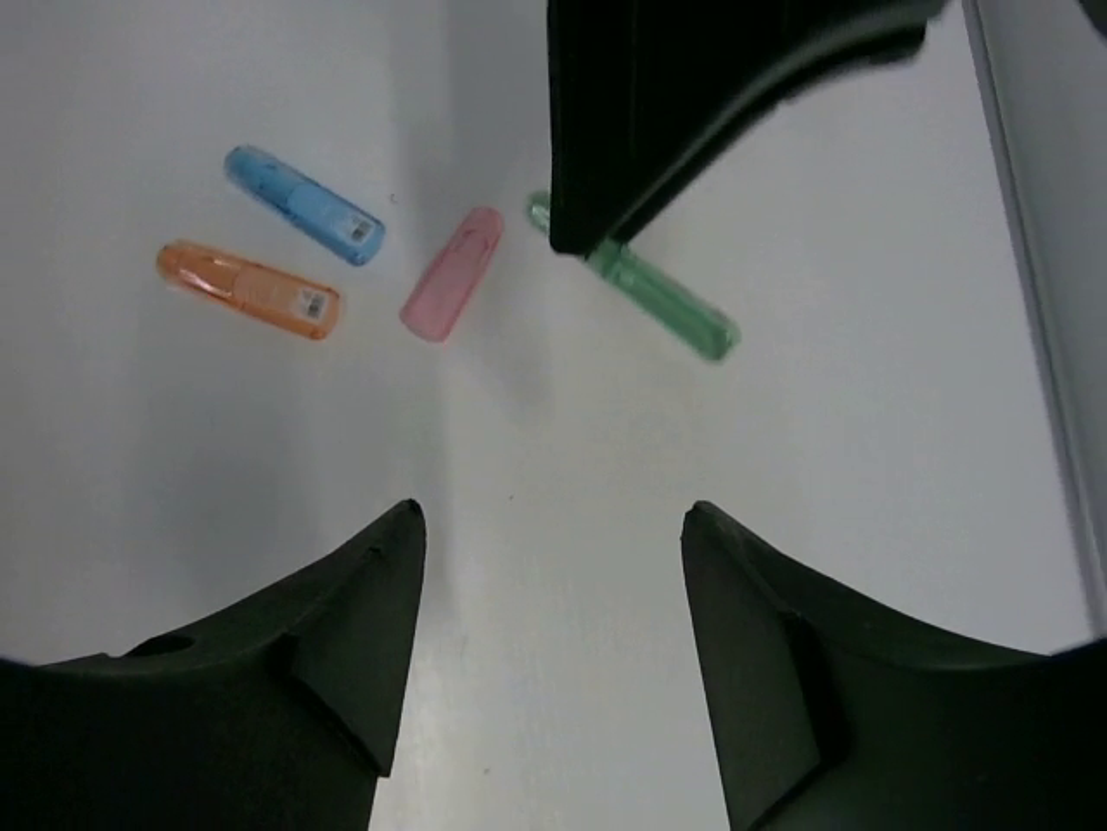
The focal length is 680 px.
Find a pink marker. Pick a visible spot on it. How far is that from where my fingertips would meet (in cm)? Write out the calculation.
Where the fingertips would meet: at (553, 523), depth ≈ 14.9 cm
Pink marker: at (433, 310), depth ≈ 36.0 cm
Ahead = object depth - fingertip depth = 36.0 - 14.9 = 21.1 cm
Right of the fingertips ≈ -6.7 cm
Down from the fingertips ≈ -8.1 cm
Total distance = √(ahead² + right² + down²) = √(21.1² + (-6.7)² + (-8.1)²) = 23.6 cm
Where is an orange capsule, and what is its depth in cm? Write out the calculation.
Pixel: (263, 293)
Edge pixels: (239, 311), (256, 263)
Apparent size = √((256 - 239)² + (311 - 263)²) = 51 px
Actual size ≈ 2.5 cm
Depth = focal length × actual size / apparent size = 680 × 2.5 / 51 = 33.3 cm
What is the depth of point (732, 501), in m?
0.41
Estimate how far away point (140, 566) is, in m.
0.30
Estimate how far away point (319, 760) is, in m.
0.09
